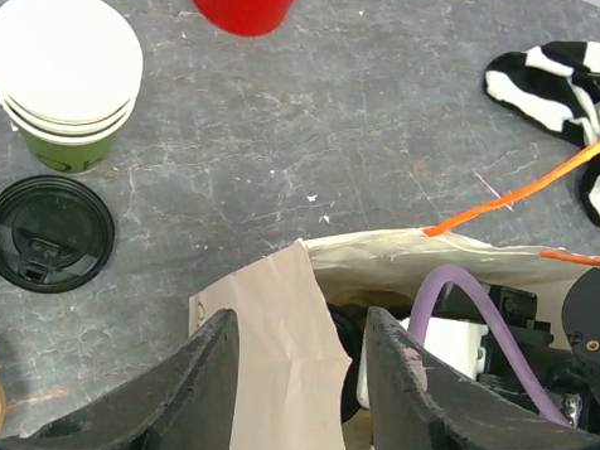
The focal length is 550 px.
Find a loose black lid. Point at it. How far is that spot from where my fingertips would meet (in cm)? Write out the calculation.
Where the fingertips would meet: pixel (300, 322), depth ~ 14.9 cm
Loose black lid: pixel (49, 235), depth ~ 42.6 cm
Ahead = object depth - fingertip depth = 42.6 - 14.9 = 27.7 cm
Right of the fingertips ~ -20.0 cm
Down from the fingertips ~ -3.3 cm
Total distance = sqrt(ahead**2 + right**2 + down**2) = sqrt(27.7**2 + (-20.0)**2 + (-3.3)**2) = 34.3 cm
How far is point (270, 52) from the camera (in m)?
0.556
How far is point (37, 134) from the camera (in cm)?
35.1
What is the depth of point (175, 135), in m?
0.499
